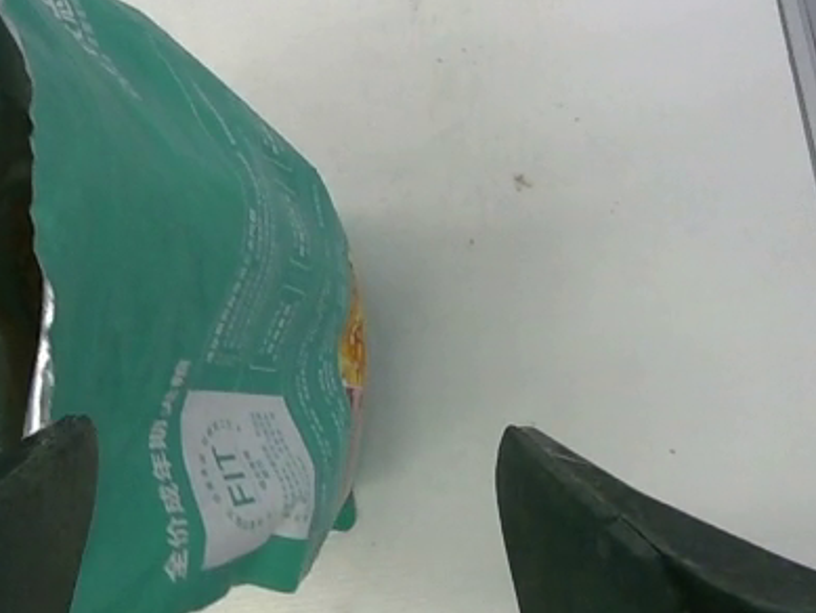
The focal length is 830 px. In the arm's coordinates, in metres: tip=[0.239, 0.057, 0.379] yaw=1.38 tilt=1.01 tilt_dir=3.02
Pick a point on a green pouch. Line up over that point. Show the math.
Green pouch: pixel (61, 225)
Spot straight below the gripper: (351, 444)
Gap right in the image: about -0.045 m
Gap up in the image: about 0.040 m
Image right, in the arm's axes = (cos(yaw), sin(yaw)) = (cos(1.38), sin(1.38)) = (0.190, 0.982)
Image up, in the arm's axes = (-sin(yaw), cos(yaw)) = (-0.982, 0.190)
Move = gap right * image right + gap up * image up = -0.045 * (0.190, 0.982) + 0.040 * (-0.982, 0.190) = (-0.048, -0.037) m
Target = tip + move = (0.239, 0.057) + (-0.048, -0.037) = (0.191, 0.020) m
Distance to move = sqrt((-0.048)^2 + (-0.037)^2) = 0.061 m
Lined up before moving (within 0.02 m)? 0.061 >= 0.02, so no
